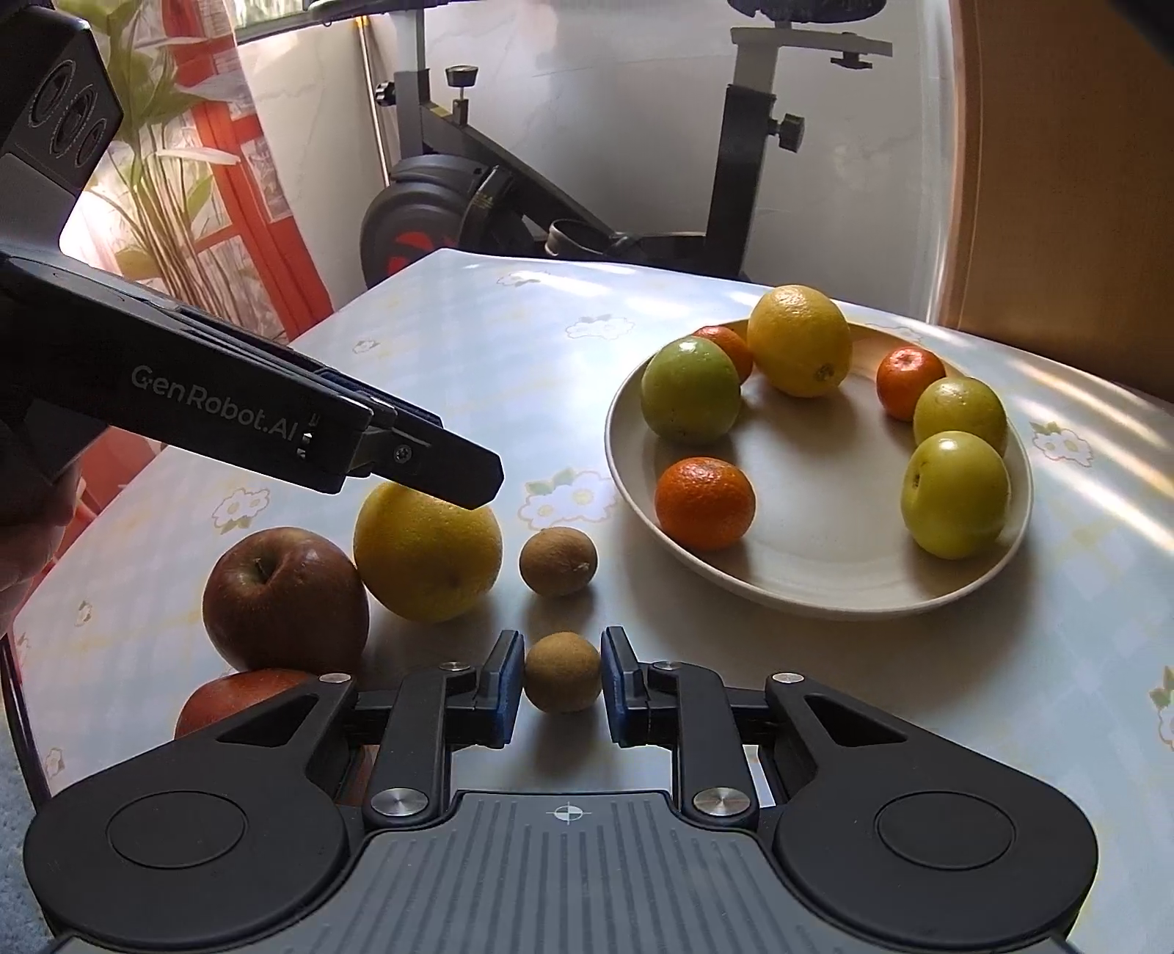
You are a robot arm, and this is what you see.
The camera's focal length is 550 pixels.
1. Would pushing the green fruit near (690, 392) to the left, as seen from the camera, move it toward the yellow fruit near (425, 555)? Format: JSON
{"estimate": "yes"}
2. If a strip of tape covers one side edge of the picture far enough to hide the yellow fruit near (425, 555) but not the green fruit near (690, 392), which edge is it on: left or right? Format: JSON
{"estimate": "left"}
